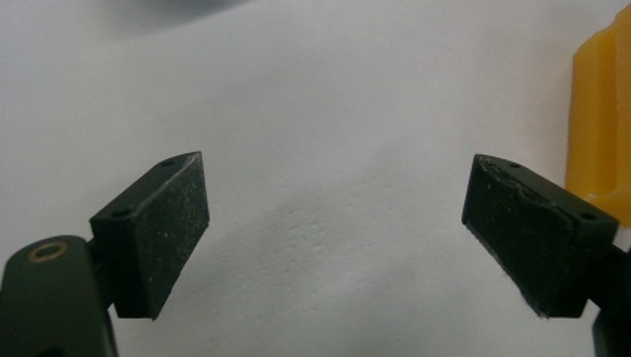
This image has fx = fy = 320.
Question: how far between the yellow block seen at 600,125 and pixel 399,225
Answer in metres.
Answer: About 0.106 m.

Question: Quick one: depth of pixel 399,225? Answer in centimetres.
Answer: About 13.9 cm from the camera.

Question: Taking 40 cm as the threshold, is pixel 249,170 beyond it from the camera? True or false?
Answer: False.

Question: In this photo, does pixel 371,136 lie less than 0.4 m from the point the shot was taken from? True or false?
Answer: True.

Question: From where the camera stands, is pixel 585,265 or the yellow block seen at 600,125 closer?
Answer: Pixel 585,265 is closer to the camera.

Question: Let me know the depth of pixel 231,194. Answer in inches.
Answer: Around 5.5 in.

